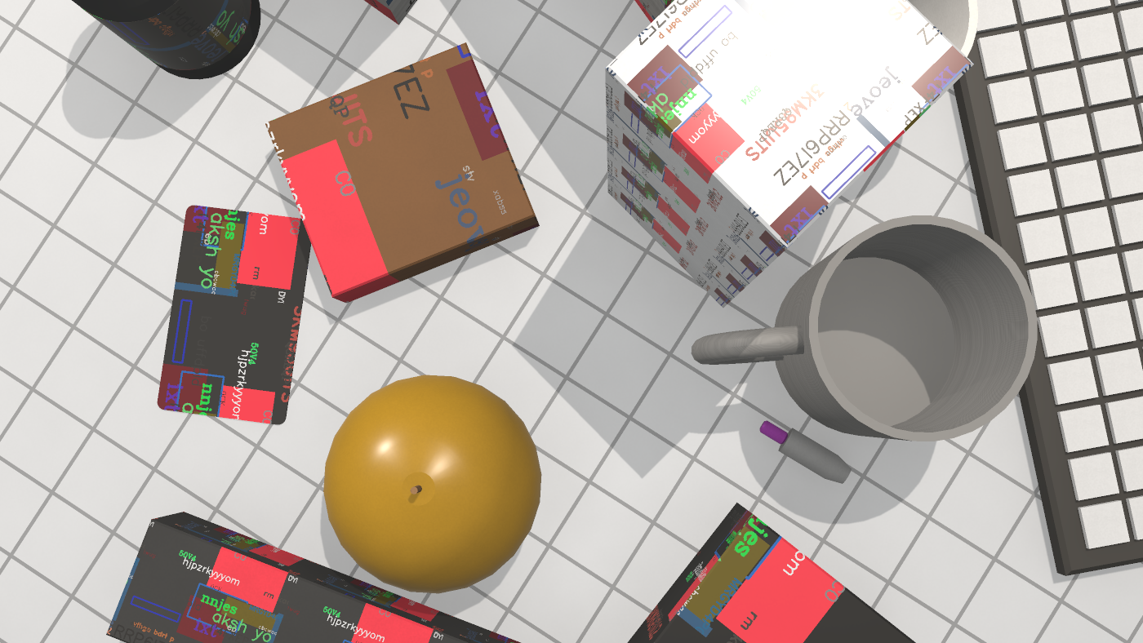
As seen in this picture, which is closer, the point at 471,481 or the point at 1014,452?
the point at 471,481

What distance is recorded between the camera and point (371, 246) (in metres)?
0.508

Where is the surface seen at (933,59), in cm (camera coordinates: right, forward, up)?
(9.4, 33.7, 6.8)

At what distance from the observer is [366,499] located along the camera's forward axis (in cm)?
45.8

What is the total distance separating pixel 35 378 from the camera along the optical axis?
0.538 m

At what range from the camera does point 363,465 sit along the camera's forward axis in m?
0.460

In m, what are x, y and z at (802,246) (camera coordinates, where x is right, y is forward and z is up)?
(0.095, 0.531, 0.031)

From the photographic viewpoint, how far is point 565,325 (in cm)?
53.2

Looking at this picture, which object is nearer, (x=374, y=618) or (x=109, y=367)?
(x=374, y=618)

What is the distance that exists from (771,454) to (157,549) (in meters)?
0.243

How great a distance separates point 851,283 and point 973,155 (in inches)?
2.79

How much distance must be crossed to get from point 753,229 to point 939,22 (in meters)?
0.179

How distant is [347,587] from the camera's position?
50.3 cm

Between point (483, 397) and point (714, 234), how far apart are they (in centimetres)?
11.9

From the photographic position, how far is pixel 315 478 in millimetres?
531

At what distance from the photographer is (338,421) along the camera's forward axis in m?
0.532

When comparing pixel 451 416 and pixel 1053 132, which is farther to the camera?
pixel 1053 132
